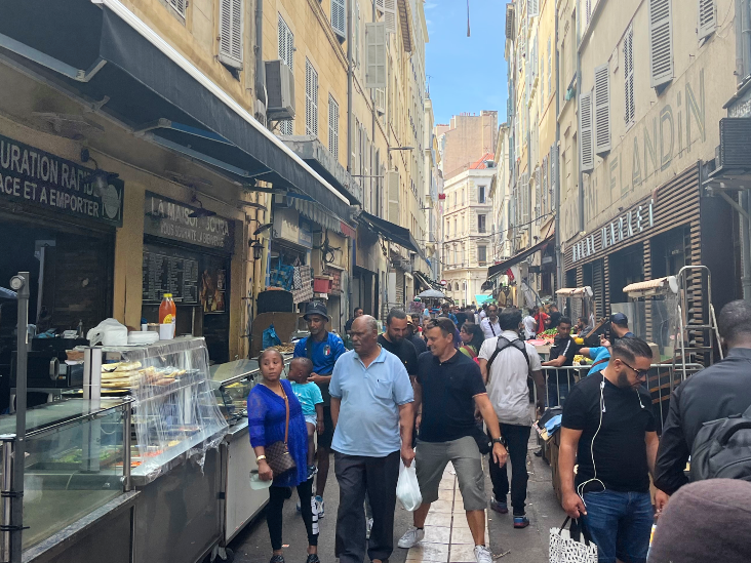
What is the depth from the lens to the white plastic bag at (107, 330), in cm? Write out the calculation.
Opposite edges: (87, 333), (127, 333)
Actual size across the view: about 29.6 cm
Apparent size = 127 - 87 = 40 px
Focal length: about 670 px
Distance from the camera = focal length * actual size / apparent size = 670 * 29.6 / 40 = 495.8 cm
